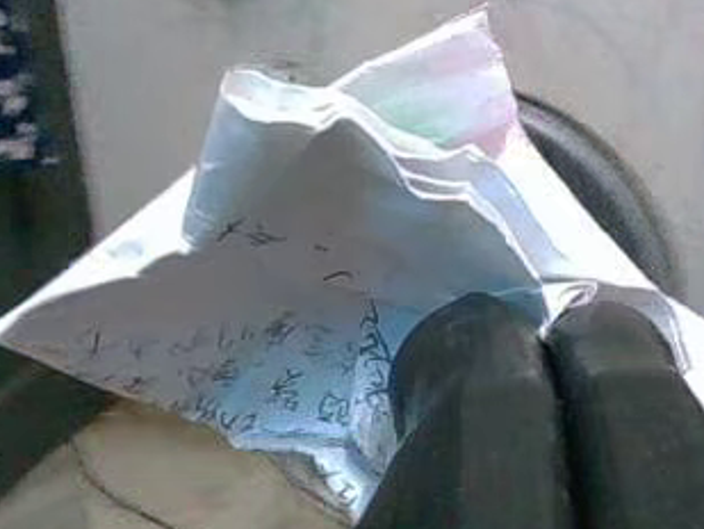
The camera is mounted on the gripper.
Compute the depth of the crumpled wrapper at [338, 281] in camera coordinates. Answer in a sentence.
It's about 4.2 inches away.
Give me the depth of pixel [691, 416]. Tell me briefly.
Depth: 2.8 inches.
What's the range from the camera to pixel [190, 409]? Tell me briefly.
Roughly 4.6 inches from the viewpoint.
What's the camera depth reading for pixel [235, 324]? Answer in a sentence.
The camera is 4.3 inches from pixel [235, 324].
